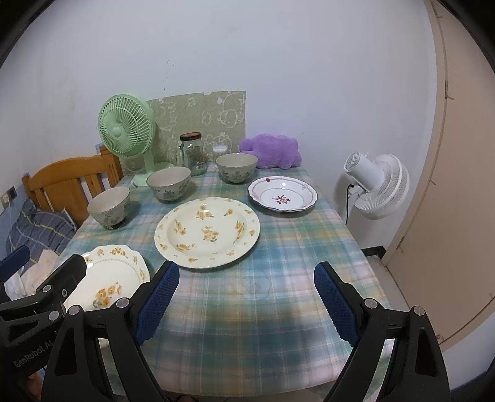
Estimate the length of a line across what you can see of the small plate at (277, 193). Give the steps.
Physical span ≈ 17.2 cm
Opposite edges: (249, 194), (317, 194)
Apparent span = 317 − 249 = 68 px
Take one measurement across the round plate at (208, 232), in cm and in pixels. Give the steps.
Physical span ≈ 20.0 cm
Opposite edges: (154, 240), (259, 225)
Apparent span = √((259 − 154)² + (240 − 225)²) = 106 px
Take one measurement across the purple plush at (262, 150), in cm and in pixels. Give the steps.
Physical span ≈ 21.3 cm
Opposite edges: (239, 150), (298, 152)
Apparent span = √((298 − 239)² + (152 − 150)²) = 59 px
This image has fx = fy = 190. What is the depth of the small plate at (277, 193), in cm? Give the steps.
Depth = focal length × physical span / apparent span = 190 × 17.2 / 68 = 48.1 cm
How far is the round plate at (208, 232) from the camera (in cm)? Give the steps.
Depth = focal length × physical span / apparent span = 190 × 20.0 / 106 = 35.8 cm
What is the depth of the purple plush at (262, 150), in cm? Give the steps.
Depth = focal length × physical span / apparent span = 190 × 21.3 / 59 = 68.6 cm
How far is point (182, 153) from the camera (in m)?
0.578
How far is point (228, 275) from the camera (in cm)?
30.5
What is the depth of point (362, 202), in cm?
66.3
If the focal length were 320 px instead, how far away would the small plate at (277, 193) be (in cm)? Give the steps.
Depth = focal length × physical span / apparent span = 320 × 17.2 / 68 = 80.9 cm
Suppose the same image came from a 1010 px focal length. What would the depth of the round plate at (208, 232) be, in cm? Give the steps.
Depth = focal length × physical span / apparent span = 1010 × 20.0 / 106 = 190.6 cm
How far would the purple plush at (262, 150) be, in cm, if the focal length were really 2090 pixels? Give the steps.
Depth = focal length × physical span / apparent span = 2090 × 21.3 / 59 = 754.5 cm
